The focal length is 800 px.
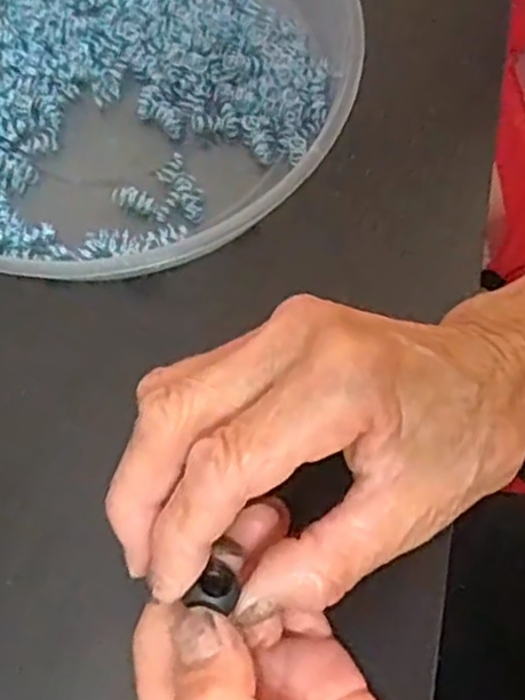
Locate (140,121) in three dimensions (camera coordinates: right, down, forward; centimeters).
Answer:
(-5.7, -10.7, 36.8)

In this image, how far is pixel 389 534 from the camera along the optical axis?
0.226 m

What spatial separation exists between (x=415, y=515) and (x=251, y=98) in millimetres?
216

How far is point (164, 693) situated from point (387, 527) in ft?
0.255

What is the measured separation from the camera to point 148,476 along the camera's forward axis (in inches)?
8.81

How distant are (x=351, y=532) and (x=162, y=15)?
282 mm

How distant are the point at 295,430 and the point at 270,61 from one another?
0.726 ft

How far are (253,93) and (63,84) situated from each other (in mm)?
92

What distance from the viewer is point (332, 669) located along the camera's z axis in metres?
0.257

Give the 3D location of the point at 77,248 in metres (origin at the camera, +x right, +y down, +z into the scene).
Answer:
(-0.078, -0.043, 0.336)

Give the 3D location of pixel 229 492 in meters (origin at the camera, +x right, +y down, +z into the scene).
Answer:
(-0.008, 0.036, 0.211)

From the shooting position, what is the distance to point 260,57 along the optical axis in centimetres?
36.8

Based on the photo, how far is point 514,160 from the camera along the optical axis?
1.057 meters

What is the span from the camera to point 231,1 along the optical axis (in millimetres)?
386

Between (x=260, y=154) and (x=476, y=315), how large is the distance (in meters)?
0.137

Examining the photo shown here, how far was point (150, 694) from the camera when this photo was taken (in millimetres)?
232

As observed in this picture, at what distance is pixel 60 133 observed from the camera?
0.367m

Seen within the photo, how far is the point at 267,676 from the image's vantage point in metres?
0.250
